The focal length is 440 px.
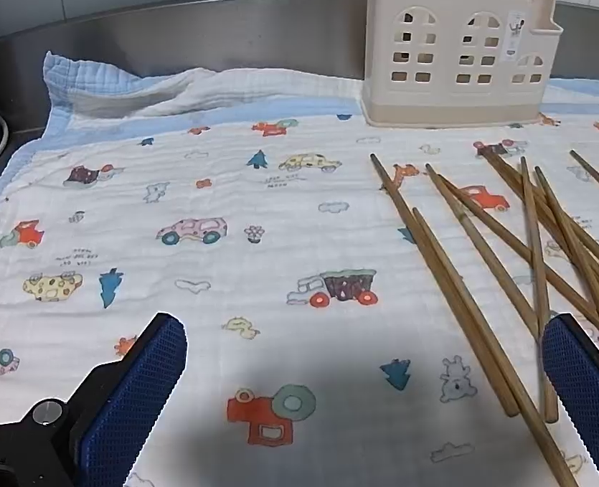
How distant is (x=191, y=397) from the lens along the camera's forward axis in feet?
0.720

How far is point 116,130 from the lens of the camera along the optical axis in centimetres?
42.6

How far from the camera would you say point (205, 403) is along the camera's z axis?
0.711 ft

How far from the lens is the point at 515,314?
9.54 inches

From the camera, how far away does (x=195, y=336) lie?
24.7 centimetres

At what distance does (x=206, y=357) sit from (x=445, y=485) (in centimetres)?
14.0

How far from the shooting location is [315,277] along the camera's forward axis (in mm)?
276

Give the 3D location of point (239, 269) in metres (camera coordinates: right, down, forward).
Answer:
(-0.039, 0.017, 0.285)

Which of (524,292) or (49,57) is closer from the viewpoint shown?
(524,292)

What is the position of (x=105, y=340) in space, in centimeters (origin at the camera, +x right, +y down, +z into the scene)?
(-11.8, 6.0, 24.6)

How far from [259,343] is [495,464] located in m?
0.140

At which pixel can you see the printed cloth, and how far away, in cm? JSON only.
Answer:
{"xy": [217, 275], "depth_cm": 28.2}

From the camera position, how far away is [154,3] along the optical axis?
1.348 feet

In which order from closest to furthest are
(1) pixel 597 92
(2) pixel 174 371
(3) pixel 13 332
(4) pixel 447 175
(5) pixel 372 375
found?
(2) pixel 174 371 < (5) pixel 372 375 < (3) pixel 13 332 < (4) pixel 447 175 < (1) pixel 597 92

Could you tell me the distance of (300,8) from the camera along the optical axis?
1.347ft

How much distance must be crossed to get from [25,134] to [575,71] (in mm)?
718

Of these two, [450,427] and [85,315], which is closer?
[450,427]

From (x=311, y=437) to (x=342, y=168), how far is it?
0.739 ft
